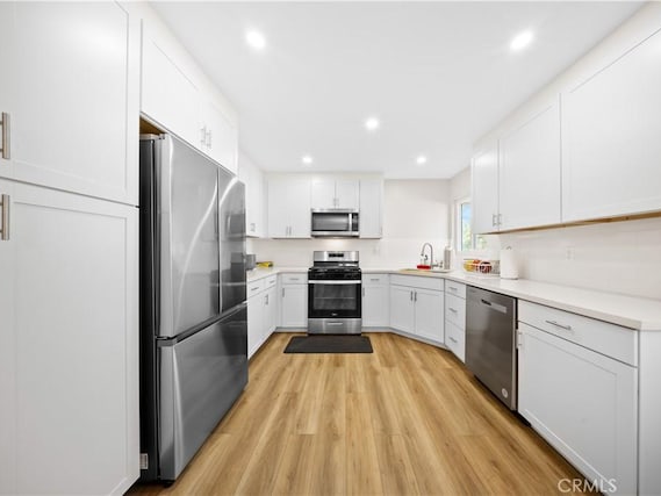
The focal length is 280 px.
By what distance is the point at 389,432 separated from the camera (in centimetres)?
181

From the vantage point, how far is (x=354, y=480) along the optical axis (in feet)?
4.75

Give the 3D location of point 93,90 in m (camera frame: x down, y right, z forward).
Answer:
(-0.61, -0.91, 1.13)

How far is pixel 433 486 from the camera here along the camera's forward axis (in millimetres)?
1396

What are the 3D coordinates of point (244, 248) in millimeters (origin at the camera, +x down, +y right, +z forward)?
(-1, -676, 2285)

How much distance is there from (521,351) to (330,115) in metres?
2.44

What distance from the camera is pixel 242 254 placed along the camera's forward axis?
2.23 m

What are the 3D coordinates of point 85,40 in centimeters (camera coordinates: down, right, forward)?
(-77, -90, 109)

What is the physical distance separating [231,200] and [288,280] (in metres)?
2.22

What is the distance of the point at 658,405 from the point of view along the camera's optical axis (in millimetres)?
1075

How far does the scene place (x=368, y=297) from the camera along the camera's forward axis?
413 cm

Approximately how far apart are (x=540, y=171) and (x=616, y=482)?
190 centimetres

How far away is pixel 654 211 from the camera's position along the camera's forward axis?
53.3 inches

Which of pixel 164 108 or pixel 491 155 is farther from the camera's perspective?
pixel 491 155

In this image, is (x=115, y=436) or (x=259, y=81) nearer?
(x=115, y=436)

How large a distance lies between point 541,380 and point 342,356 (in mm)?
1971

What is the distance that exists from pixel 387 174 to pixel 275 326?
2.93 meters

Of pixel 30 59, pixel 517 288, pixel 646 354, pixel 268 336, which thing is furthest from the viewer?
pixel 268 336

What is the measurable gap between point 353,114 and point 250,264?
2.39 meters

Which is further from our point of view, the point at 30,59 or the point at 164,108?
the point at 164,108

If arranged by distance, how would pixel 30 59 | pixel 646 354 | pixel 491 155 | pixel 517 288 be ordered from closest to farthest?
pixel 30 59
pixel 646 354
pixel 517 288
pixel 491 155

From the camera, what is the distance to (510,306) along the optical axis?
1930 millimetres

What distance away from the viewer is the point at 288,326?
4.10 metres
